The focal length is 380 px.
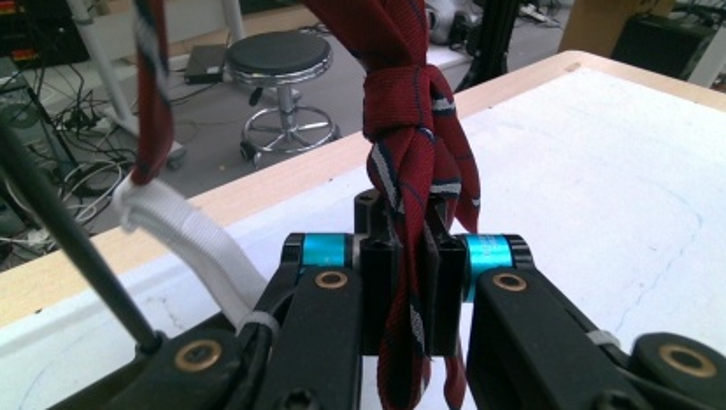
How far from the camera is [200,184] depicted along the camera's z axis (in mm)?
1299

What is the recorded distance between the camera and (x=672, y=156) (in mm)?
335

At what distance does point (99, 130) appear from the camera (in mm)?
1504

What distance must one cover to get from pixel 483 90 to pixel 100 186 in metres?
1.312

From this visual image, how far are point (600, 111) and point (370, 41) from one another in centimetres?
40.0

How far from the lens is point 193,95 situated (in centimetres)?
180.0

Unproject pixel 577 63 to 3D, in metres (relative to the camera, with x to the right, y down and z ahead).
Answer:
(0.306, -0.202, 0.541)

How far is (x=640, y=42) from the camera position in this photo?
1.717 m

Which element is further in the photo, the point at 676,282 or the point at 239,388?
the point at 676,282

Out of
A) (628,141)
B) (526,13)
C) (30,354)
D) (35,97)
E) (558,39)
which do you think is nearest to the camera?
(30,354)

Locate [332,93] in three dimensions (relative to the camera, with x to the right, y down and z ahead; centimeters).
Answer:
(-14.9, -54.0, 184.2)

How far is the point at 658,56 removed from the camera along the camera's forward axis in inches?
66.35

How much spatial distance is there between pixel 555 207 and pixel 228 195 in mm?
255

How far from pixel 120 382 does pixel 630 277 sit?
278 millimetres

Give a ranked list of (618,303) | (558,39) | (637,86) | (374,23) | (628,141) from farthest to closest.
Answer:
(558,39), (637,86), (628,141), (618,303), (374,23)

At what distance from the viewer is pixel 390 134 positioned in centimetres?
9.2

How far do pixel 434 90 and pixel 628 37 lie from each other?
217.4cm

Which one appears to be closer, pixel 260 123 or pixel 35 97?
pixel 35 97

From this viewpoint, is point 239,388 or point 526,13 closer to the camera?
point 239,388

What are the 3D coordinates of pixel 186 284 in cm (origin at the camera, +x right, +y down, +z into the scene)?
(-10.5, 4.7, 22.5)

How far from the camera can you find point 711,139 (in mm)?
357

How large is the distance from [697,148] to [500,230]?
0.234 m

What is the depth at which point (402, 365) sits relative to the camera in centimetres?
8.5
